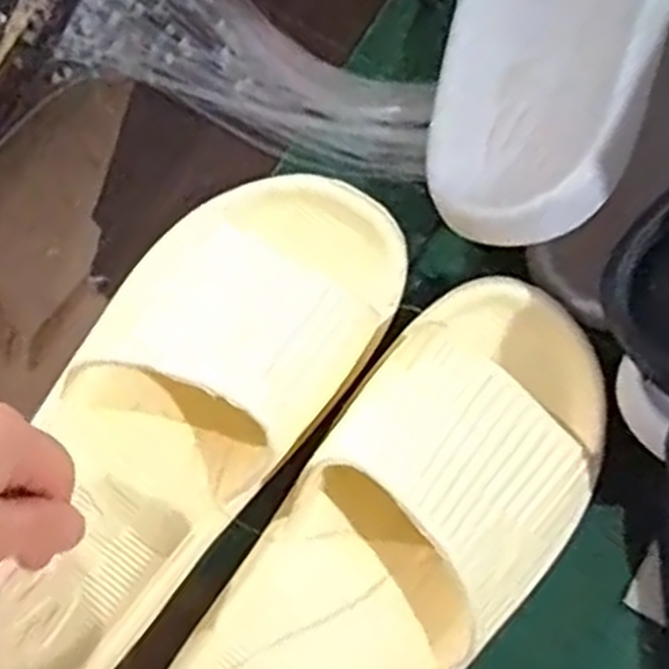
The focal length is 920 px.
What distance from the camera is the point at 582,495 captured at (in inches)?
15.87

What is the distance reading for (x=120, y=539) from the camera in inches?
14.99

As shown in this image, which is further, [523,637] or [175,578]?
[523,637]

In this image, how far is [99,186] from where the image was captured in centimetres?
44.3

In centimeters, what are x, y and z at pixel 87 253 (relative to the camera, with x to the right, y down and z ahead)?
(-11.8, -3.9, 43.2)

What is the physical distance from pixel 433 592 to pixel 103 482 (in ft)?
0.48

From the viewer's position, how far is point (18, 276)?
42.7cm

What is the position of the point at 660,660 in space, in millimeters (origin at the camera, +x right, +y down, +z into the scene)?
(137, 138, 416)

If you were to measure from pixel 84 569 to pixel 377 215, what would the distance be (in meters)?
0.20

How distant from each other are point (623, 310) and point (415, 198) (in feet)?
0.37

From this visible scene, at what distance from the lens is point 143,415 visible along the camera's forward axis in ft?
1.30

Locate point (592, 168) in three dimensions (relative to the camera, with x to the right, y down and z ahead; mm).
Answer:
(103, -67, 386)

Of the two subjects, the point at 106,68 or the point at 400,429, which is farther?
the point at 106,68

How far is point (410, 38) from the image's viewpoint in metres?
0.47

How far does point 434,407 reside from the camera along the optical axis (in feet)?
1.24

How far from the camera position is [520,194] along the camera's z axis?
1.295 feet

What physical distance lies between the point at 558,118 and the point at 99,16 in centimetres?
22.6

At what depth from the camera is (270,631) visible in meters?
0.39

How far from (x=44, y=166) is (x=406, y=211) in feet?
0.59

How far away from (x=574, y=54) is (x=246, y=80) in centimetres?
15.3

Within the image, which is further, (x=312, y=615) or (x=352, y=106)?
(x=352, y=106)
